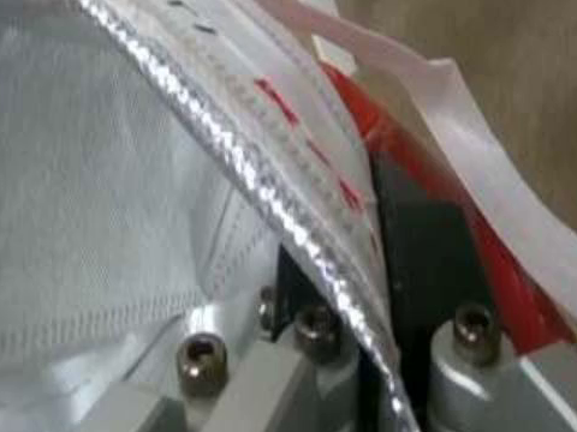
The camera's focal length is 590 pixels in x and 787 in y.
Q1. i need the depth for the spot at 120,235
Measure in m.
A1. 0.201

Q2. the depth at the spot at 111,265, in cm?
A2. 20.4

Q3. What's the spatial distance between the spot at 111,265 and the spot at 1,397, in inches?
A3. 1.9

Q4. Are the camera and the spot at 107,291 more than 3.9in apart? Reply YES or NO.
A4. YES.

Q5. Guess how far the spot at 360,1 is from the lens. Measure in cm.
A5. 108.5

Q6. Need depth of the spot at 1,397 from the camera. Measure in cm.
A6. 20.1

